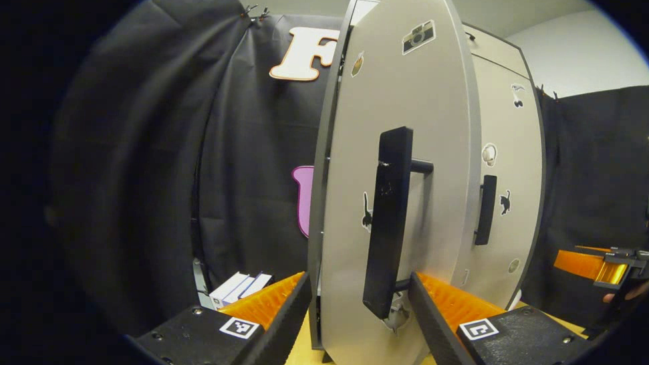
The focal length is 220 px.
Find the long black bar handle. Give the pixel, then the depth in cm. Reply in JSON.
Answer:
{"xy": [389, 219], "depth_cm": 13.2}

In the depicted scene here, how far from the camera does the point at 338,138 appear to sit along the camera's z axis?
0.30m

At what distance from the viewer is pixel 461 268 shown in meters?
0.11

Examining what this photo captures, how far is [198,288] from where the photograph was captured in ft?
2.00

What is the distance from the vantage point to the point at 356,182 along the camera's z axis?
0.799 ft

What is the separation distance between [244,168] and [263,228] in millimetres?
234

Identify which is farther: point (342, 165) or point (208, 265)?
point (208, 265)

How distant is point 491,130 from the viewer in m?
0.30

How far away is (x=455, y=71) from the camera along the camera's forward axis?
116 millimetres

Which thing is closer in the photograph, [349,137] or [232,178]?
[349,137]

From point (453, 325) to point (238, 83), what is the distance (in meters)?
0.84

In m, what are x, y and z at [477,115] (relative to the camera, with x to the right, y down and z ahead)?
(0.098, -0.052, 0.108)

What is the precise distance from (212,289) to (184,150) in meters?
0.57

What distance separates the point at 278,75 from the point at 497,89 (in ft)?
2.18

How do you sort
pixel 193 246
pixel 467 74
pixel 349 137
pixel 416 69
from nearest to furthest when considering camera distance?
pixel 467 74
pixel 416 69
pixel 349 137
pixel 193 246

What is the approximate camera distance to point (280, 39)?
656 mm

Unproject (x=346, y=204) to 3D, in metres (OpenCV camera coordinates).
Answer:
(0.027, 0.032, 0.262)

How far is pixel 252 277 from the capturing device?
1.599ft
